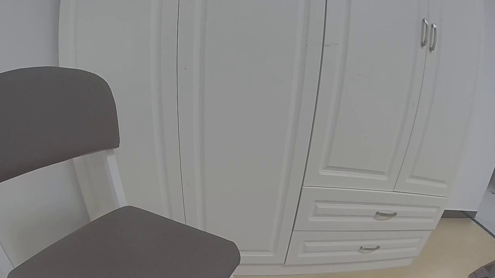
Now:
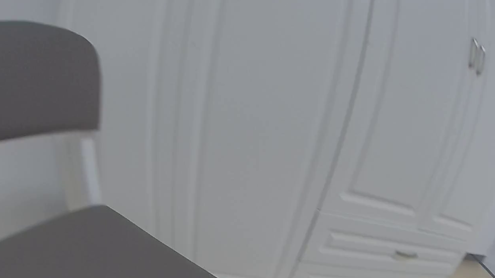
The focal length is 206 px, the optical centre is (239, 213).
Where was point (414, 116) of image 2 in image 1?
[372, 97]
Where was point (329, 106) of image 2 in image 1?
[298, 101]
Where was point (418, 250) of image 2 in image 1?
[397, 210]
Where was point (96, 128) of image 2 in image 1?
[117, 146]
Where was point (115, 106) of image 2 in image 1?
[123, 124]
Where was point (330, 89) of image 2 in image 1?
[297, 88]
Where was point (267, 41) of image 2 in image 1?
[241, 57]
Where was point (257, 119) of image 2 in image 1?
[242, 120]
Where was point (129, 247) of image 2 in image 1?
[161, 231]
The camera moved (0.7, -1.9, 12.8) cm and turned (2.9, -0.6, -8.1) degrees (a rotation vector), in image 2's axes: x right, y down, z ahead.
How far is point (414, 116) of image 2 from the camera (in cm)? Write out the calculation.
In image 1: (372, 97)
Lens distortion: too large to triangulate
Estimated depth ≈ 40.6 cm
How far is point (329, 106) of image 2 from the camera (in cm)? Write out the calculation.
In image 1: (298, 101)
Lens distortion: too large to triangulate
Estimated depth ≈ 42.1 cm
